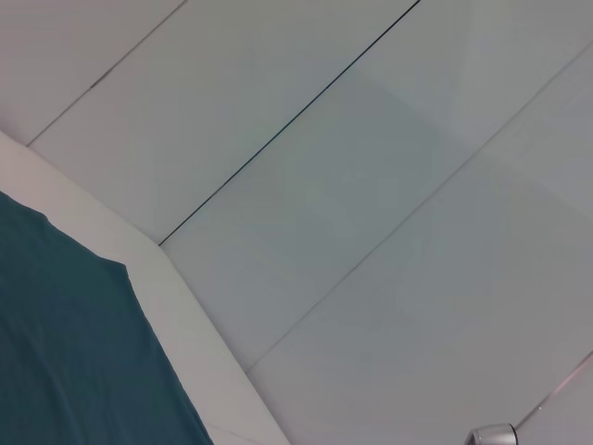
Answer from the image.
Question: What distance separates the surface at x=359, y=60 from the camera?
(A) 407 mm
(B) 1222 mm
(C) 705 mm
Answer: B

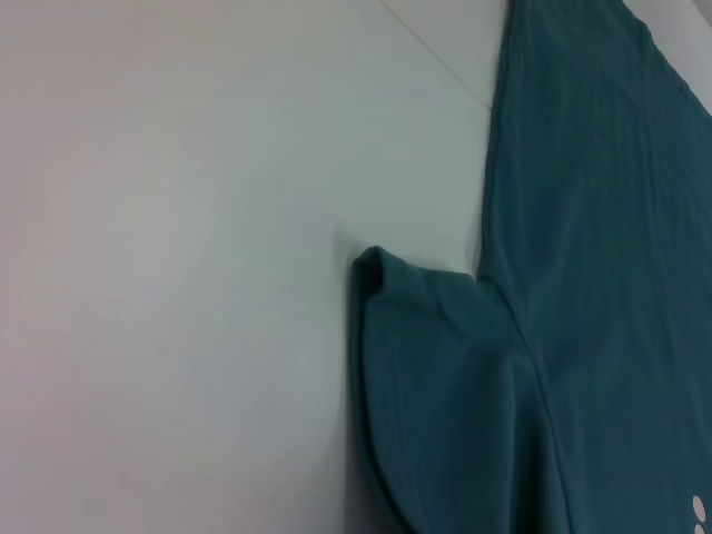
Question: What distance separates the surface at x=90, y=145 from the camera?
(A) 193 mm
(B) 110 mm
Answer: A

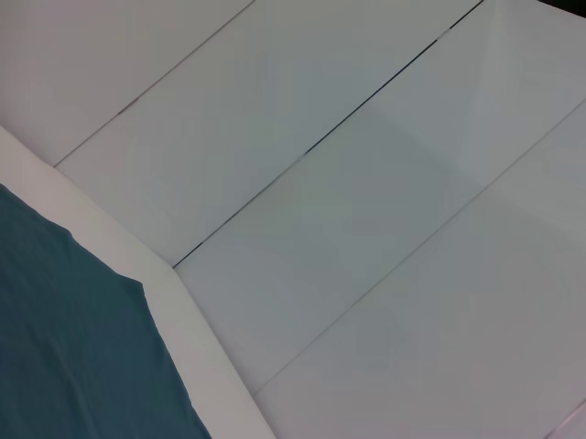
Question: What distance separates the surface at x=307, y=408 from the camera?
(A) 998 mm
(B) 557 mm
(C) 1789 mm
Answer: A

